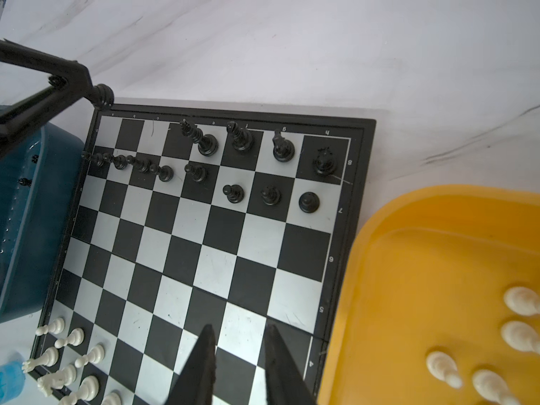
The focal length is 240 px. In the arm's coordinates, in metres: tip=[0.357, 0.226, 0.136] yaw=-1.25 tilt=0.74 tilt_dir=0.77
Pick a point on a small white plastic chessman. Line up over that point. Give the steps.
Small white plastic chessman: at (441, 364)
Going straight down, the gripper lands at: (282, 293)
Gap right in the image ≈ 0.099 m
Gap up in the image ≈ -0.037 m
Image right, in the arm's axes = (cos(yaw), sin(yaw)) = (cos(-1.25), sin(-1.25)) = (0.315, -0.949)
Image up, in the arm's axes = (-sin(yaw), cos(yaw)) = (0.949, 0.315)
Move = gap right · image right + gap up · image up = 0.099 · (0.315, -0.949) + (-0.037) · (0.949, 0.315) = (-0.004, -0.106) m
New position = tip + move = (0.357, 0.226) + (-0.004, -0.106) = (0.353, 0.120) m
Distance to move = √((-0.004)² + (-0.106)²) = 0.106 m
Lined up to begin with (within 0.02 m)? 0.106 ≥ 0.02, so no
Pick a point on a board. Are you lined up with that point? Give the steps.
Board: at (173, 259)
Going straight down, the gripper lands at: (282, 293)
Gap right in the image ≈ -0.104 m
Gap up in the image ≈ 0.024 m
Image right, in the arm's axes = (cos(yaw), sin(yaw)) = (cos(-1.25), sin(-1.25)) = (0.315, -0.949)
Image up, in the arm's axes = (-sin(yaw), cos(yaw)) = (0.949, 0.315)
Move = gap right · image right + gap up · image up = -0.104 · (0.315, -0.949) + 0.024 · (0.949, 0.315) = (-0.010, 0.106) m
New position = tip + move = (0.357, 0.226) + (-0.010, 0.106) = (0.347, 0.332) m
Distance to move = √((-0.010)² + 0.106²) = 0.106 m
Lined up (within 0.02 m)? 0.106 ≥ 0.02, so no
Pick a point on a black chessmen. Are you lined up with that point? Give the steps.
Black chessmen: at (206, 141)
Going straight down, the gripper lands at: (282, 293)
Gap right in the image ≈ -0.060 m
Gap up in the image ≈ 0.123 m
Image right, in the arm's axes = (cos(yaw), sin(yaw)) = (cos(-1.25), sin(-1.25)) = (0.315, -0.949)
Image up, in the arm's axes = (-sin(yaw), cos(yaw)) = (0.949, 0.315)
Move = gap right · image right + gap up · image up = -0.060 · (0.315, -0.949) + 0.123 · (0.949, 0.315) = (0.098, 0.096) m
New position = tip + move = (0.357, 0.226) + (0.098, 0.096) = (0.455, 0.322) m
Distance to move = √(0.098² + 0.096²) = 0.137 m
Lined up (within 0.02 m)? 0.137 ≥ 0.02, so no
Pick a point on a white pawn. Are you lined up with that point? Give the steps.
White pawn: at (490, 385)
Going straight down, the gripper lands at: (282, 293)
Gap right in the image ≈ 0.123 m
Gap up in the image ≈ -0.044 m
Image right, in the arm's axes = (cos(yaw), sin(yaw)) = (cos(-1.25), sin(-1.25)) = (0.315, -0.949)
Image up, in the arm's axes = (-sin(yaw), cos(yaw)) = (0.949, 0.315)
Move = gap right · image right + gap up · image up = 0.123 · (0.315, -0.949) + (-0.044) · (0.949, 0.315) = (-0.003, -0.131) m
New position = tip + move = (0.357, 0.226) + (-0.003, -0.131) = (0.354, 0.095) m
Distance to move = √((-0.003)² + (-0.131)²) = 0.131 m
Lined up (within 0.02 m)? 0.131 ≥ 0.02, so no
